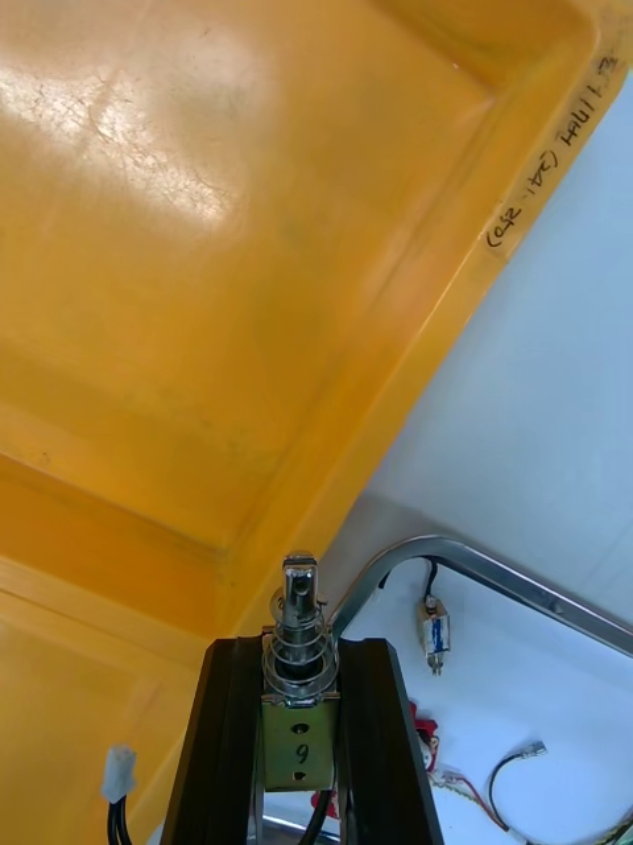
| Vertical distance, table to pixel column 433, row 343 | 0.069 m |
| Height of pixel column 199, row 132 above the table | 0.000 m |
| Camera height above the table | 0.261 m |
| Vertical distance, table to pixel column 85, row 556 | 0.044 m |
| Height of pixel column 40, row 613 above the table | 0.065 m |
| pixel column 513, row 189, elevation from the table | 0.070 m |
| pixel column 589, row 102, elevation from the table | 0.071 m |
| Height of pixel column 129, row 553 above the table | 0.030 m |
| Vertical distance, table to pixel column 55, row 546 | 0.046 m |
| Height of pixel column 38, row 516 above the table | 0.031 m |
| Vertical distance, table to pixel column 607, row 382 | 0.000 m |
